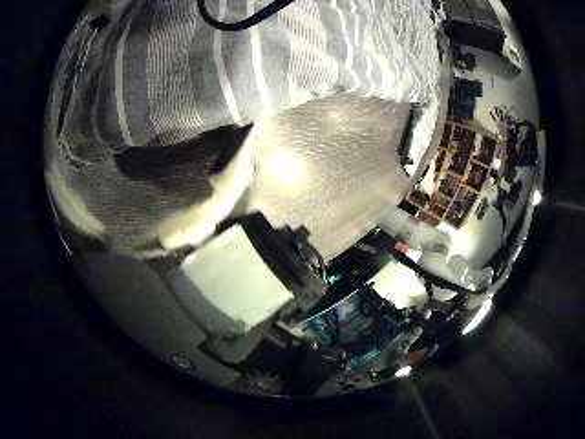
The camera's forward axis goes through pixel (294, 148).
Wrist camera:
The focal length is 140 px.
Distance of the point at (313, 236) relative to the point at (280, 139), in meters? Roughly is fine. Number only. 0.13
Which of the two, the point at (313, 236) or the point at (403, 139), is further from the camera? point at (403, 139)
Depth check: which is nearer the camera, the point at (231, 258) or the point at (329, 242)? point at (231, 258)
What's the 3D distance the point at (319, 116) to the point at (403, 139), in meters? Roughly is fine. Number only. 0.18
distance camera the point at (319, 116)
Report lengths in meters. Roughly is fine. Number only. 0.09
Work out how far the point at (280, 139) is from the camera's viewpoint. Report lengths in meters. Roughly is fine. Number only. 0.09
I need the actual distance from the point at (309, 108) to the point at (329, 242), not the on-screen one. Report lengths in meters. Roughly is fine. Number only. 0.18
